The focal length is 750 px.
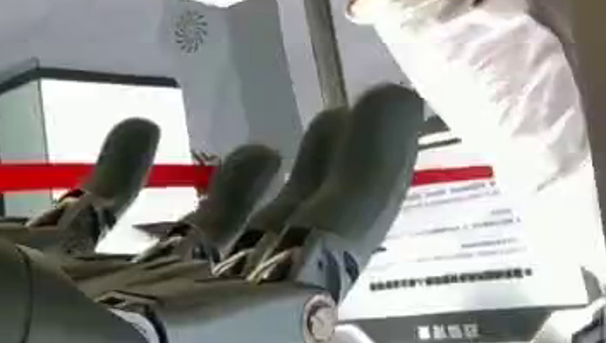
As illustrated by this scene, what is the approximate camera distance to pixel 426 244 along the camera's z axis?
754.6 centimetres

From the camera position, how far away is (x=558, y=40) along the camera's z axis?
533 mm

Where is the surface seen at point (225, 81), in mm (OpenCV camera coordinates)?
(-157, -183, 1485)

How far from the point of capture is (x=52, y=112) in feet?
11.078

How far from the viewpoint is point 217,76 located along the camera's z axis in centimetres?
150.0

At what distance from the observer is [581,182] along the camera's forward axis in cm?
53.6

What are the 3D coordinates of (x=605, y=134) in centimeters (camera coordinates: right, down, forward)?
(10.9, -1.4, 27.4)

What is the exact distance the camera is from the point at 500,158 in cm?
55.7

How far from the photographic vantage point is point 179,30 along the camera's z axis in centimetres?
159.0

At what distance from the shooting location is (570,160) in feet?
1.754

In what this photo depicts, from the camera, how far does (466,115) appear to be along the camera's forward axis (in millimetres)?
556
